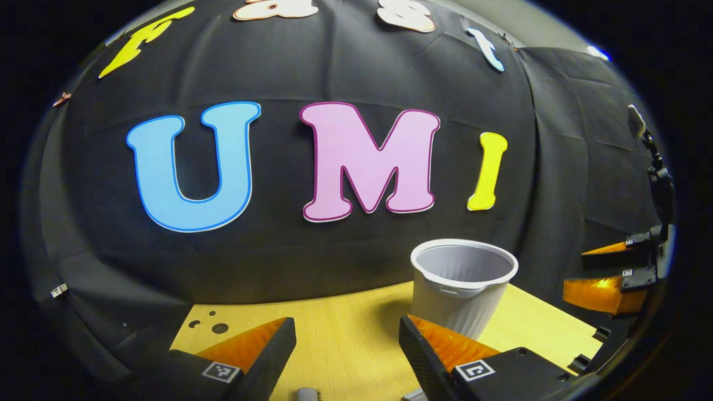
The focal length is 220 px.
Distance of the yellow desktop at (360, 354) from the lens? Measure in mm. Number only. 413
Depth of the bin at (464, 296) from the viewer? Measure in mm. Number only. 300
What's the length of the vector from the bin at (464, 296) to the point at (500, 91)? Measure in mm. Number only. 687
What's the distance to the point at (500, 91) from the camera position? Measure in mm. Number only. 513
How far does the point at (512, 299) lie from the point of view of this shot? Measure in mm. Number only. 573
What is the depth value of the point at (361, 208)? Measure in mm. Number only. 505
